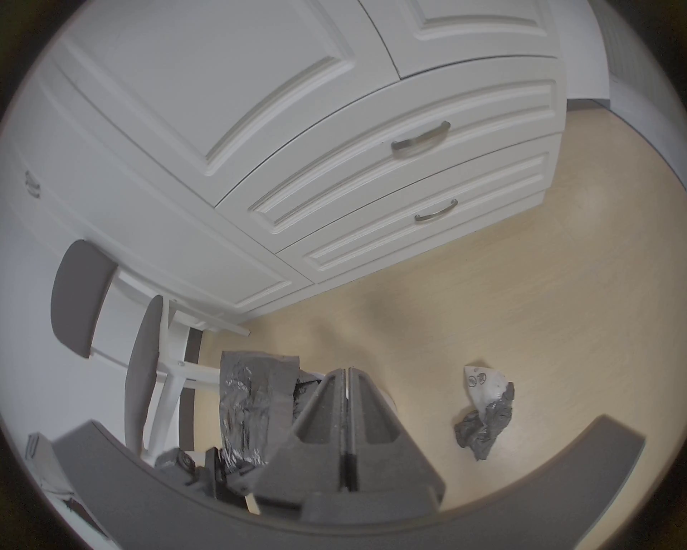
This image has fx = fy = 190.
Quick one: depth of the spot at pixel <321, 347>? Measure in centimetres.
57.1 centimetres
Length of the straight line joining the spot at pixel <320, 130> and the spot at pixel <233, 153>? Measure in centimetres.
14.6 centimetres
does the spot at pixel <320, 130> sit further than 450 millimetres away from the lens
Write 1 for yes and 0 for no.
0
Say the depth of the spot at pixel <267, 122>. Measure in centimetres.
21.4 centimetres
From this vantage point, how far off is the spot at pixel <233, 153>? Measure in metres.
0.241 metres
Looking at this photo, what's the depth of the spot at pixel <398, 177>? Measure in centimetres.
31.8 centimetres
